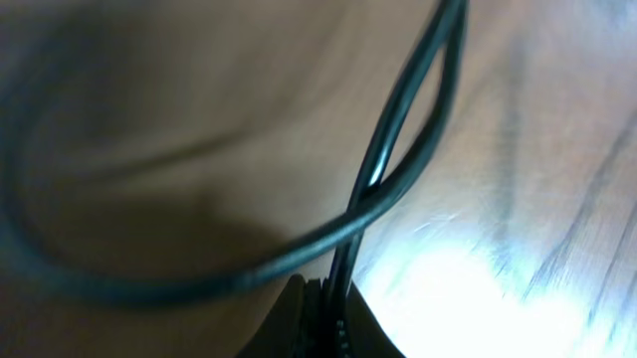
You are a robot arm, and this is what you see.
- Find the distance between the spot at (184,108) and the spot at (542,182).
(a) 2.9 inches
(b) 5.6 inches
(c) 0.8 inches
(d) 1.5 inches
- b
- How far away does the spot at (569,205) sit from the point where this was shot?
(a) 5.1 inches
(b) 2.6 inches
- a
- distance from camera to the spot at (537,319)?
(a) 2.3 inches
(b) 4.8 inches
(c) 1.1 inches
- b
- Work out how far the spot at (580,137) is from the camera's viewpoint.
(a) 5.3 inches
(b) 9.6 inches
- a
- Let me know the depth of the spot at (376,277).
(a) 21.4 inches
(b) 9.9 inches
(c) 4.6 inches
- c
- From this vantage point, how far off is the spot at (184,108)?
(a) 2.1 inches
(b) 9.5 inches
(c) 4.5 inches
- c
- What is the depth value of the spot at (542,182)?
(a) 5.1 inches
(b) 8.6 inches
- a
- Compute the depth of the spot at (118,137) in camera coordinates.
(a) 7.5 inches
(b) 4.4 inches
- b
